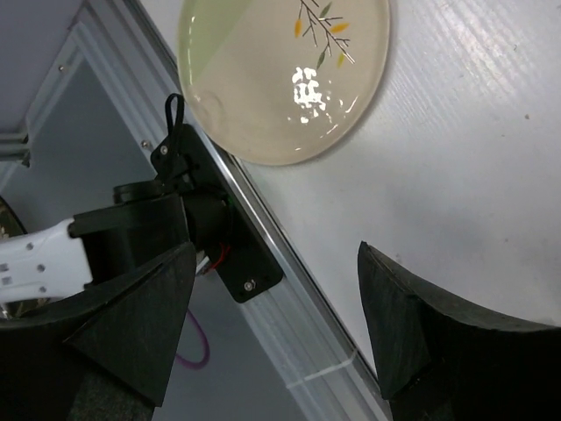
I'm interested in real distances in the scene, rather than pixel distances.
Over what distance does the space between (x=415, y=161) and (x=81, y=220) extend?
0.26 metres

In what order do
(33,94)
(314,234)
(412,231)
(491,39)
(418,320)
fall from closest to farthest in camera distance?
(418,320) < (491,39) < (412,231) < (314,234) < (33,94)

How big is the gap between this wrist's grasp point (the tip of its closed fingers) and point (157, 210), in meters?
0.14

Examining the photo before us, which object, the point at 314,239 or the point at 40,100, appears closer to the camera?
the point at 314,239

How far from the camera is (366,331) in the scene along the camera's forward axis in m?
0.33

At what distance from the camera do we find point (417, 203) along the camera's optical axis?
289mm

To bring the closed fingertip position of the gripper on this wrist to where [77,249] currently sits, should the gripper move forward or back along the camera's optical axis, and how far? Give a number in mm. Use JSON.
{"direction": "forward", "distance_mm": 95}

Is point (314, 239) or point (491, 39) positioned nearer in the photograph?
point (491, 39)

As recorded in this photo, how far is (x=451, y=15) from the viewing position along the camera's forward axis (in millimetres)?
251

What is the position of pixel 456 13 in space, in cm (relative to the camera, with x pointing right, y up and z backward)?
(12.4, 14.3, -25.0)

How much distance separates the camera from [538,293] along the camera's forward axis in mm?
262

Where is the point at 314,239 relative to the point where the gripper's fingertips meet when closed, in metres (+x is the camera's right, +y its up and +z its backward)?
(0.031, -0.011, -0.189)

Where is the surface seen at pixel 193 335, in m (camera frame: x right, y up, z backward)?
(-0.121, -0.162, -0.440)

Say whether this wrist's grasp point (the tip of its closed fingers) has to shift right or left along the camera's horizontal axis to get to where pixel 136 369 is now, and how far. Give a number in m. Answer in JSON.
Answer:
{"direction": "left", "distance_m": 0.037}

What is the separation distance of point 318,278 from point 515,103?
0.726 ft

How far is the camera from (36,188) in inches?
20.84

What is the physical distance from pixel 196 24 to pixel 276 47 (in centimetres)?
10.0

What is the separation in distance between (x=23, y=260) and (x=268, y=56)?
262mm

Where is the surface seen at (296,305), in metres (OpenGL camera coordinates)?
(0.010, -0.101, -0.361)

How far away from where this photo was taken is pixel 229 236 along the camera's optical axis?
36.8 cm

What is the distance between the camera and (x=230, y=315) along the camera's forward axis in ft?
1.32

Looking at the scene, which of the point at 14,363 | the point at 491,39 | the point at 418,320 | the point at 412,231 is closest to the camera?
the point at 14,363

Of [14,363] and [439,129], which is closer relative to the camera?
[14,363]

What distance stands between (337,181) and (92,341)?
263 mm

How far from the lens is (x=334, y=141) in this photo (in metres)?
0.30

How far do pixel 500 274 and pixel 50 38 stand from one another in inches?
21.68

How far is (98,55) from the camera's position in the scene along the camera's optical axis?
16.21 inches
